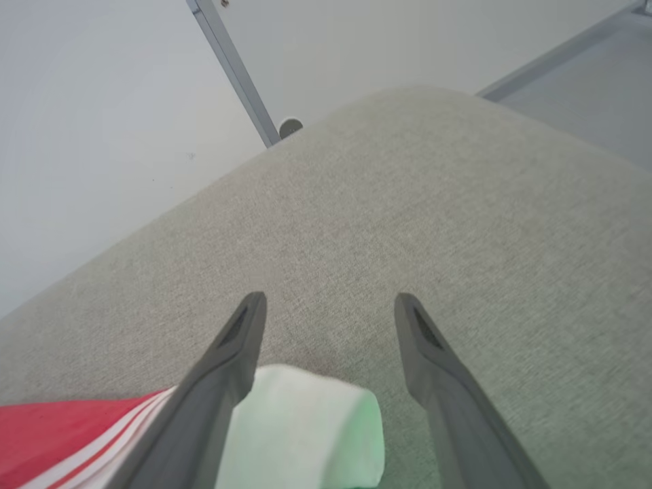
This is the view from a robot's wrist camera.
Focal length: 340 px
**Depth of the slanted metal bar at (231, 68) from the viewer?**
430 millimeters.

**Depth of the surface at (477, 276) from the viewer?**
192 millimeters.

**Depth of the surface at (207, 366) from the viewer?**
77 millimeters.

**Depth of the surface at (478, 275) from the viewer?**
192 millimeters.

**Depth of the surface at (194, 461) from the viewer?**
62 millimeters.

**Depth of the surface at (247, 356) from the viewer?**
86 millimeters.

